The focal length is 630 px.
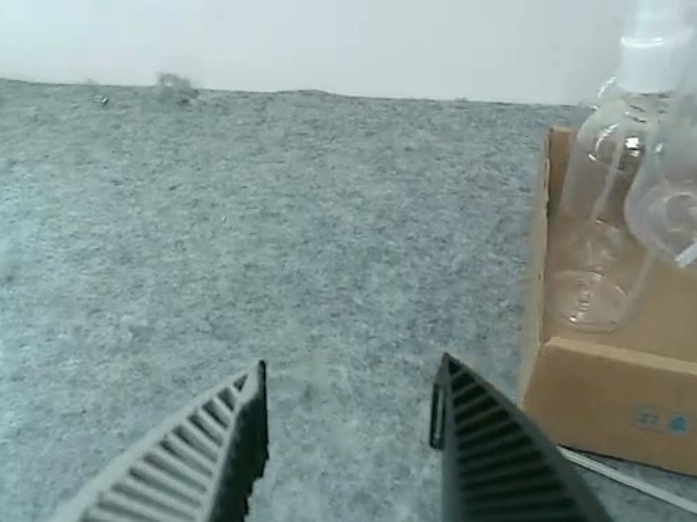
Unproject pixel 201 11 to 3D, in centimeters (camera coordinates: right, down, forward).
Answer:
(-12.9, -21.9, 55.9)

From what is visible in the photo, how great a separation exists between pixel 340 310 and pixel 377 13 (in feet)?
0.998

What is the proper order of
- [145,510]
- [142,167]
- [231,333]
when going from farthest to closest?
1. [142,167]
2. [231,333]
3. [145,510]

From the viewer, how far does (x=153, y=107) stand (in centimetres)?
52.6

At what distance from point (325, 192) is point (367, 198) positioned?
3.0 cm

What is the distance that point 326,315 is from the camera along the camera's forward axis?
1.119 ft

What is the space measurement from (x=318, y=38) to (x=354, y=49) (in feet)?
0.110

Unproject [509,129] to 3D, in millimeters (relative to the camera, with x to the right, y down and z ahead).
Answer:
(126, -103, 501)

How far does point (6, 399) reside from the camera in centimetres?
30.3

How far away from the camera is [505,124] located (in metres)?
0.506

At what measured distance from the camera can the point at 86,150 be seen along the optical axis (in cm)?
47.8

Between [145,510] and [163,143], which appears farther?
[163,143]

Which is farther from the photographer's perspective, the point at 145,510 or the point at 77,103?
the point at 77,103

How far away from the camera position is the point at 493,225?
40.9 cm

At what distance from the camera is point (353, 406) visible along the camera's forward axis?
0.933 feet

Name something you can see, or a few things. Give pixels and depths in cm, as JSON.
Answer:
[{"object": "box", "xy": [647, 375], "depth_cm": 21.8}]

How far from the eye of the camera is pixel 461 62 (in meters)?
0.549

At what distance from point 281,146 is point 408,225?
5.12 inches
